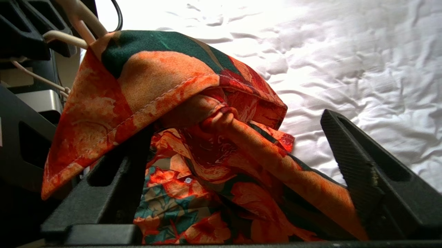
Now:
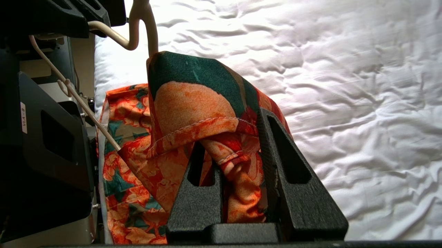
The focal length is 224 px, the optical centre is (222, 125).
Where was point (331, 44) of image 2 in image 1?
[315, 51]
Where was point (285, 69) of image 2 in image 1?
[270, 75]
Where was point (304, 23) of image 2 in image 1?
[288, 30]
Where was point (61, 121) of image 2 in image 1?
[42, 131]
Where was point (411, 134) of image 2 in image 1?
[392, 138]
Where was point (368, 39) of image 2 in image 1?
[350, 46]
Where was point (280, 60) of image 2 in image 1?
[265, 66]
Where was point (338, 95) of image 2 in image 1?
[322, 100]
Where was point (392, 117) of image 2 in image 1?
[374, 121]
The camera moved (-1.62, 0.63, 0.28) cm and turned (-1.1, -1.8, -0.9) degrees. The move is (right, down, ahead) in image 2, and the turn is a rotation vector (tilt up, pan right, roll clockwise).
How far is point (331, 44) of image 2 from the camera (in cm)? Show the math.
Match in image 1: (315, 51)
Lens distortion: small
With the camera's turn undone = (315, 51) rotated by (1.1, 1.8, 0.9) degrees = (325, 47)
Disparity in x = 325 - 331 = -6 px, too small to triangulate
Depth ≈ 60.0 cm
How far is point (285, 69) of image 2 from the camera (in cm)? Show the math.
Match in image 1: (270, 75)
Lens distortion: small
With the camera's turn undone = (270, 75) rotated by (1.1, 1.8, 0.9) degrees = (278, 71)
Disparity in x = 278 - 285 = -7 px, too small to triangulate
Depth ≈ 58.5 cm
